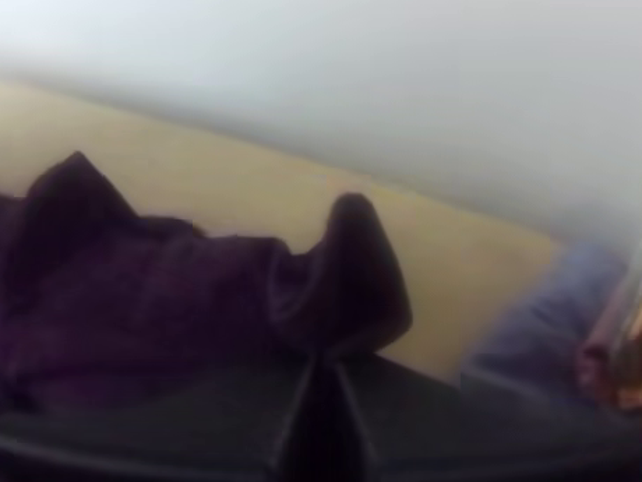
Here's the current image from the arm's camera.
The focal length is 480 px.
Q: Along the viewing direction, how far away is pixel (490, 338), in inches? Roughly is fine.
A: approx. 9 inches
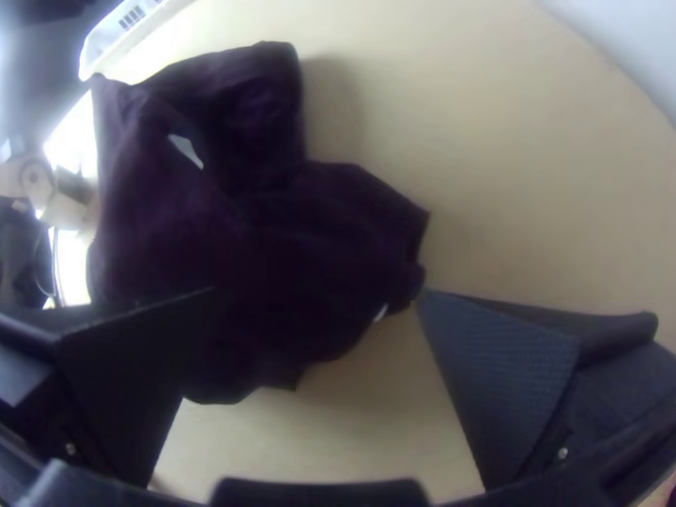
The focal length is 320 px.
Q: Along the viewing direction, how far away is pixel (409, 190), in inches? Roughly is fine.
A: approx. 10 inches
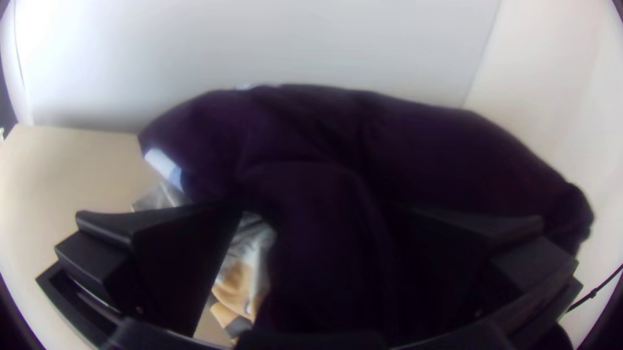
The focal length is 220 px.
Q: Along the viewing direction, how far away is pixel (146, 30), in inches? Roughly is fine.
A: approx. 13 inches
